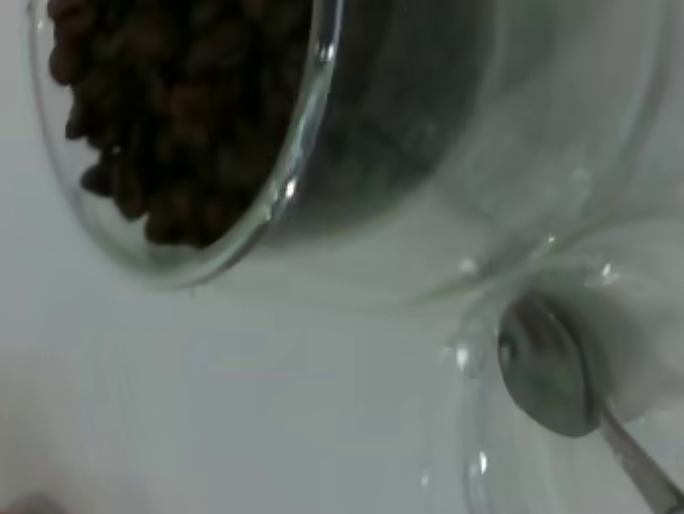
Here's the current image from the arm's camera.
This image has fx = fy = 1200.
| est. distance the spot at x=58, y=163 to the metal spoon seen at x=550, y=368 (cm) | 9.6 |
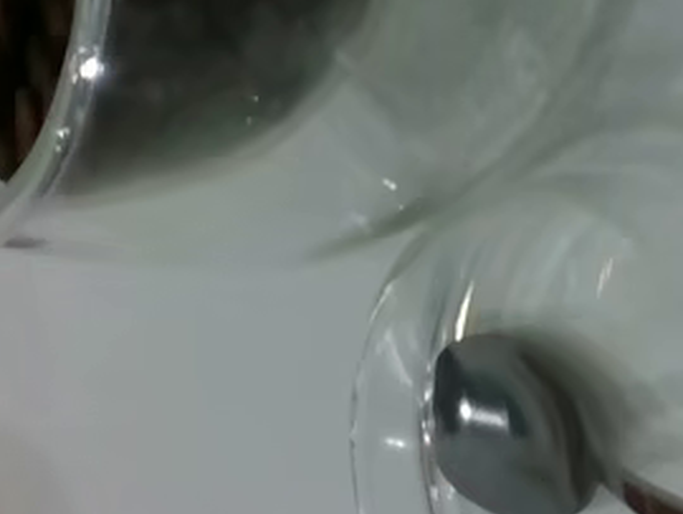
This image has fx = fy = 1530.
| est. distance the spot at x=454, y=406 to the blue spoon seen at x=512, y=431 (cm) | 1.0 |
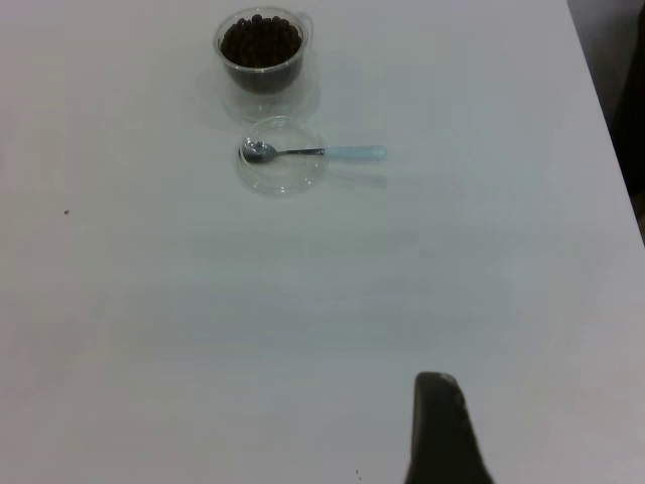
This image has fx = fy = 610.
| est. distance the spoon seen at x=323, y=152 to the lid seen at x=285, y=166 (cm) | 3.9 |
